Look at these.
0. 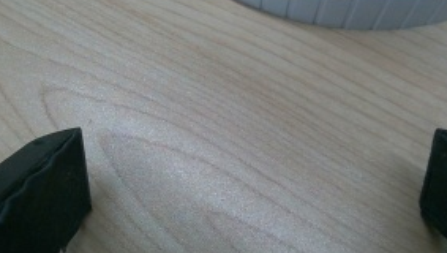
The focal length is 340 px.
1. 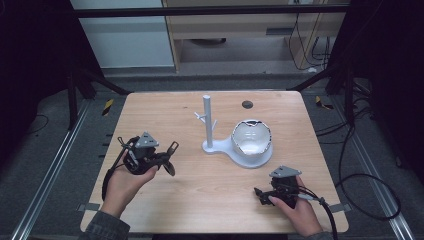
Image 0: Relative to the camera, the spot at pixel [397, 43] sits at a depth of 12.0 cm.
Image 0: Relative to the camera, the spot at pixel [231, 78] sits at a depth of 11.4 cm.
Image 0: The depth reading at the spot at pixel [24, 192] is 6.0 cm.
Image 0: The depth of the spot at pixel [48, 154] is 6.8 cm.
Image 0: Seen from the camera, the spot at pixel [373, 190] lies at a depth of 9.8 cm.
